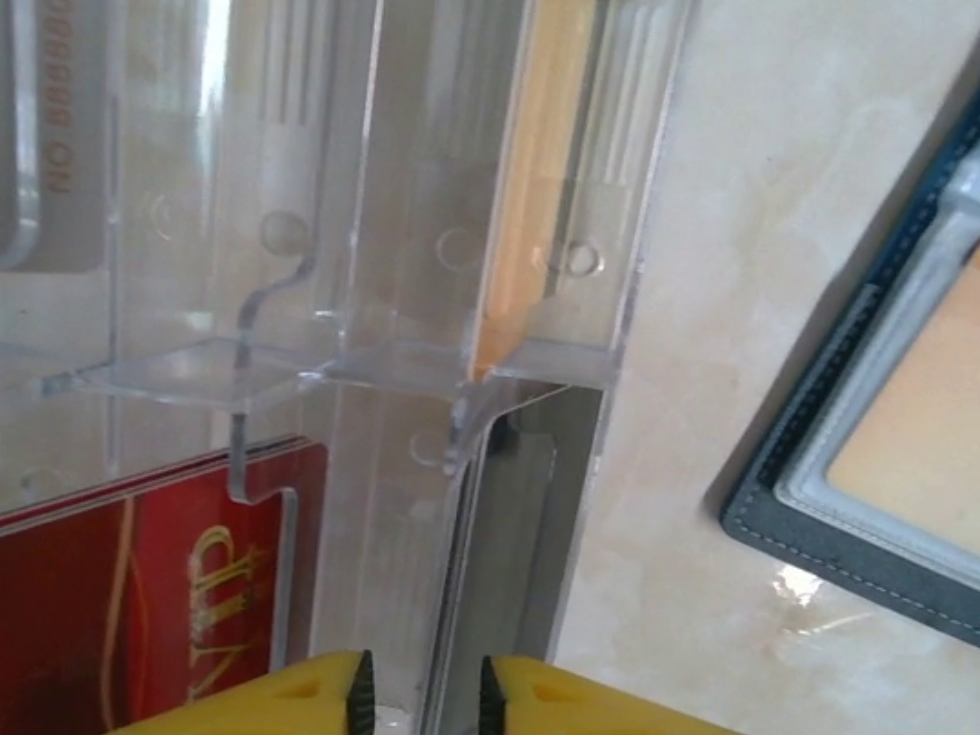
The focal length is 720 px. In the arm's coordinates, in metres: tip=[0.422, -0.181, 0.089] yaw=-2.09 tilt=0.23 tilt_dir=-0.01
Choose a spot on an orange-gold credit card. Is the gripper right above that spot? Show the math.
Orange-gold credit card: pixel (930, 453)
Going straight down, the gripper lands at: (441, 621)
Gap right in the picture ≈ 0.091 m
Gap up in the picture ≈ 0.018 m
Picture right, in the arm's axes = (cos(yaw), sin(yaw)) = (cos(-2.09), sin(-2.09)) = (-0.496, -0.868)
Picture up, in the arm's axes = (-sin(yaw), cos(yaw)) = (0.868, -0.496)
Move = gap right * picture right + gap up * picture up = 0.091 * (-0.496, -0.868) + 0.018 * (0.868, -0.496) = (-0.030, -0.088) m
New position = tip + move = (0.422, -0.181) + (-0.030, -0.088) = (0.392, -0.269) m
Length of the move = sqrt((-0.030)^2 + (-0.088)^2) = 0.093 m
Lined up (within 0.02 m)? 0.093 >= 0.02, so no
